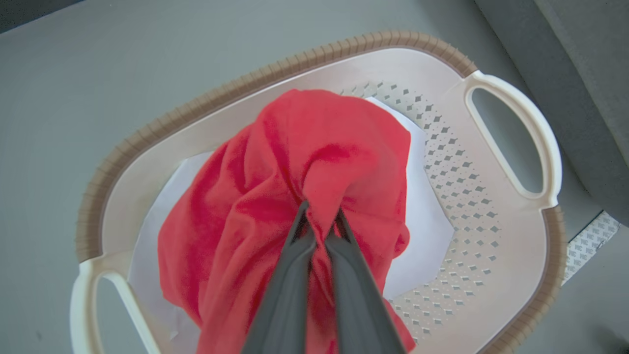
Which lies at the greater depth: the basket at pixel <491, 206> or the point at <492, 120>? point at <492, 120>
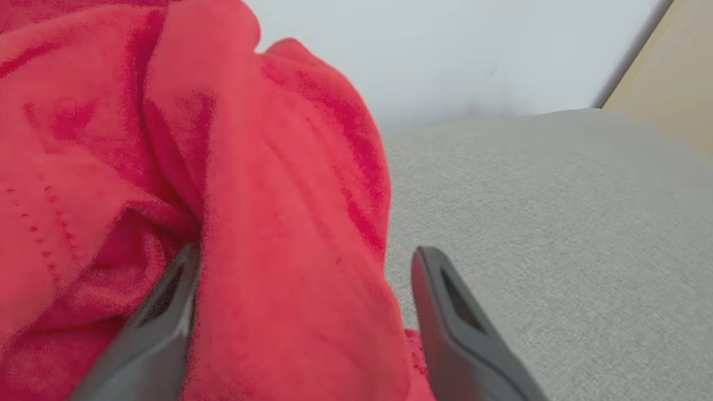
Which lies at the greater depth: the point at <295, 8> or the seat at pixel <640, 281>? point at <295, 8>
